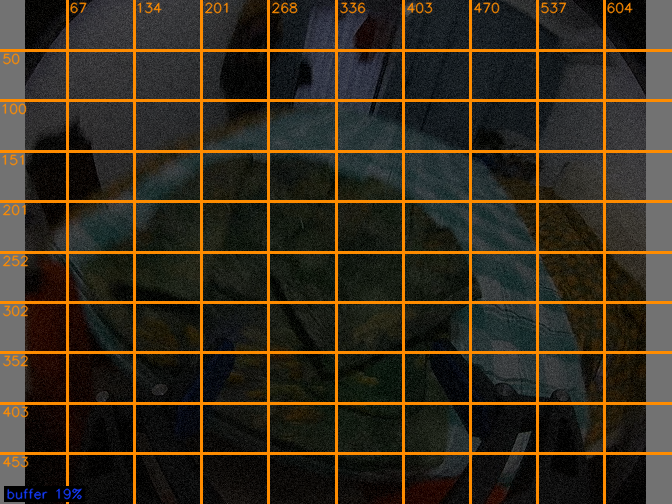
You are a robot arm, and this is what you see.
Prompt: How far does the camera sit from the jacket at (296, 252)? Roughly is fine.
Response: ~37 centimeters

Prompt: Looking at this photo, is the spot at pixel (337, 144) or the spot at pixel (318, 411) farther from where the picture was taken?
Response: The spot at pixel (337, 144)

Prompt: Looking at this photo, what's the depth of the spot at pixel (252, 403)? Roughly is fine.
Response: ~19 centimeters

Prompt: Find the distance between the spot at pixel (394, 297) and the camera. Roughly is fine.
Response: ~30 centimeters

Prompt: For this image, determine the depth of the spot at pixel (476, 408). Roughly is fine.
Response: ~6 centimeters

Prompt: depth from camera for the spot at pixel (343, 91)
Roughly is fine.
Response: ~269 centimeters

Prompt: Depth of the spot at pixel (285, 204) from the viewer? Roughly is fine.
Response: ~46 centimeters

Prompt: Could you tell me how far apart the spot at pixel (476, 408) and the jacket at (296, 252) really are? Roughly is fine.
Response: ~33 centimeters

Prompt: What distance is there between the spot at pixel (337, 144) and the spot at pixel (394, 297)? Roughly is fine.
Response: ~77 centimeters

